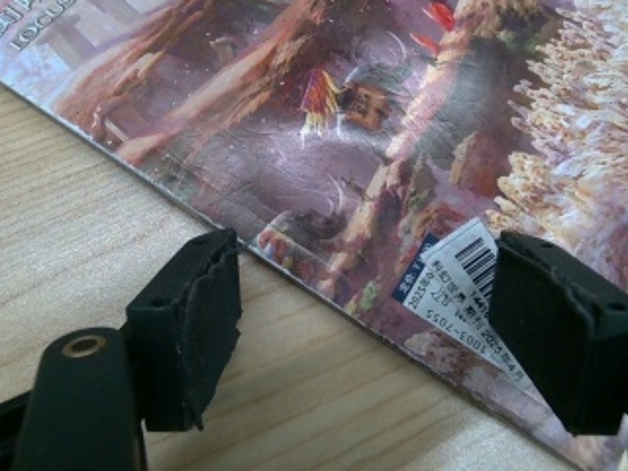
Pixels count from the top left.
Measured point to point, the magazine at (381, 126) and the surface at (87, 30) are 88 mm apart.
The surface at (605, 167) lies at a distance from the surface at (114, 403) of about 131 mm.
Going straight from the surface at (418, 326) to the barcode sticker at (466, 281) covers 17 mm.
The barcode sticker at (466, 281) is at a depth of 108 mm.
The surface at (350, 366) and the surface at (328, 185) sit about 47 mm from each other.
